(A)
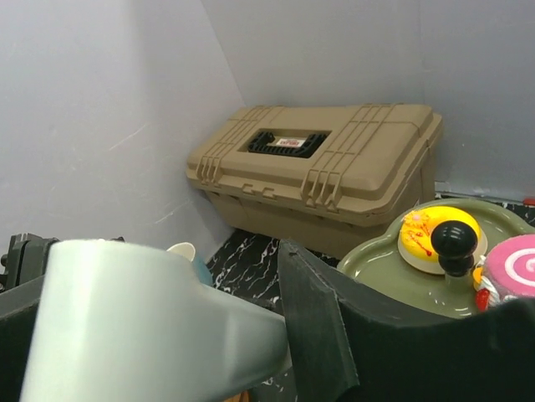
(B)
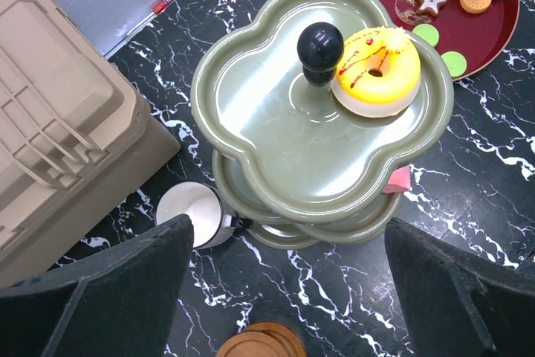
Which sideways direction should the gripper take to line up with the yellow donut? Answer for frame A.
right
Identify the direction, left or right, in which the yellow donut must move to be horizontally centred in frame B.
left
